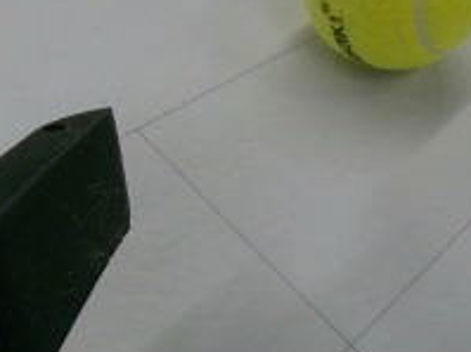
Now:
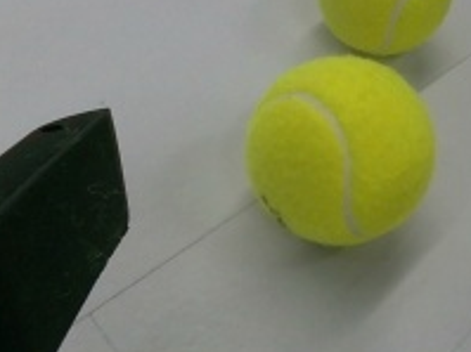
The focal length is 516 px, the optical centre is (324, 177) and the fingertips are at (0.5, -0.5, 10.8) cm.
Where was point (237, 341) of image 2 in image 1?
[297, 156]
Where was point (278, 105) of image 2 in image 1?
out of view
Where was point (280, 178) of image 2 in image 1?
out of view
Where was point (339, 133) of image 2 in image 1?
out of view
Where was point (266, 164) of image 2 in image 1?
out of view
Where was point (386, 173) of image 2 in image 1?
out of view
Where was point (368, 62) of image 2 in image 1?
out of view
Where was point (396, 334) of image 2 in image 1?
[459, 157]
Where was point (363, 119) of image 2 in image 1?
out of view
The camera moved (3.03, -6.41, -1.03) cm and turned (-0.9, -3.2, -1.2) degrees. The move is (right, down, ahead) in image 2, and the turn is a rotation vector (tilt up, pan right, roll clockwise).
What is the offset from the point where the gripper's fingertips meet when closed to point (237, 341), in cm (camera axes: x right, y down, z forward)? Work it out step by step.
In image 1: (297, 156)
Lens distortion: small
Without the rotation = (297, 156) rotated by (0.9, 3.2, 1.2) degrees = (326, 148)
Shift in y = 148 - 341 = -193 px
Pixels from centre = 148 - 177 = -29 px
Depth = (focal length * move down - pixels from centre * move ahead) / shift = (516 * (-6.41) - (-29) * (-1.03)) / (-193) = (-3307.56 - 29.87) / (-193) = -3337.43 / (-193) = 17.3 cm
Right of the camera = (x - centre x) * depth / focal length = (237 - 324) * 17.3 / 516 = -2.9 cm
Down from the camera = (y - centre y) * depth / focal length = (341 - 177) * 17.3 / 516 = 5.5 cm
From the fingertips = (right, down, depth) - fingertips = (-2.9, 5.5, 17.3) - (0.5, -0.5, 10.8) = (-3.4, 6.0, 6.5) cm
Between the fingers? no
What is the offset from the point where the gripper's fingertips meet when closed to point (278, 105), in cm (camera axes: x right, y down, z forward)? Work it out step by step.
In image 1: out of view, so can't triangulate
Depth: about 16.3 cm
Right of the camera = (x - centre x) * depth / focal length = (278 - 324) * 16.3 / 516 = -1.5 cm
Down from the camera = (y - centre y) * depth / focal length = (105 - 177) * 16.3 / 516 = -2.3 cm
From the fingertips = (right, down, depth) - fingertips = (-1.5, -2.3, 16.3) - (0.5, -0.5, 10.8) = (-2.0, -1.8, 5.5) cm
Between the fingers? no
